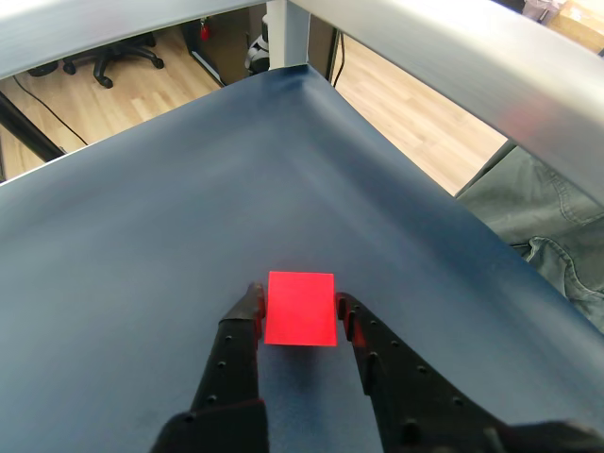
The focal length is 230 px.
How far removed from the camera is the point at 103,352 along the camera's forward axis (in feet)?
0.437

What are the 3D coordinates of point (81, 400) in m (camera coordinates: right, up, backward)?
(-0.116, -0.095, -0.124)

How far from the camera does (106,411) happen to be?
12.2 centimetres

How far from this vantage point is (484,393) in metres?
0.130

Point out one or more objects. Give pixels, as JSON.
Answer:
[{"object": "metal frame rail", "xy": [453, 57]}, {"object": "red cube", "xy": [300, 308]}]

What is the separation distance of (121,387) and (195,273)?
7.0cm

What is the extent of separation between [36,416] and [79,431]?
28 millimetres

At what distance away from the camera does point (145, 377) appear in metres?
0.129

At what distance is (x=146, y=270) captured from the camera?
0.152m

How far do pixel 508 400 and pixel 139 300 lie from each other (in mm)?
224

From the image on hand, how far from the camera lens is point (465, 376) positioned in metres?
0.133

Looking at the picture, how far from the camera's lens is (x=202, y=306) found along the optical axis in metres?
0.144

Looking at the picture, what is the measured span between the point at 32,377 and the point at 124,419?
61 mm

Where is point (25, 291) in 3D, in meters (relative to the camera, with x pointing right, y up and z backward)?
(-0.171, -0.041, -0.145)

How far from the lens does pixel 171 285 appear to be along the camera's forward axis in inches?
5.84
